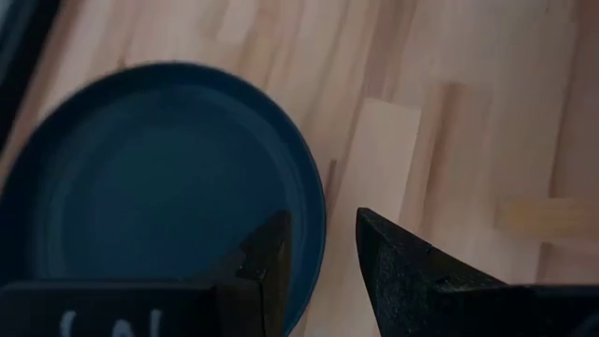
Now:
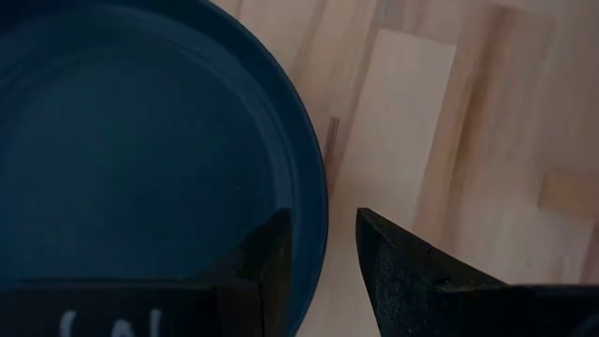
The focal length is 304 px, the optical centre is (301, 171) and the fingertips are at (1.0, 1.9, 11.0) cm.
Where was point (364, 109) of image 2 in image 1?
[356, 152]
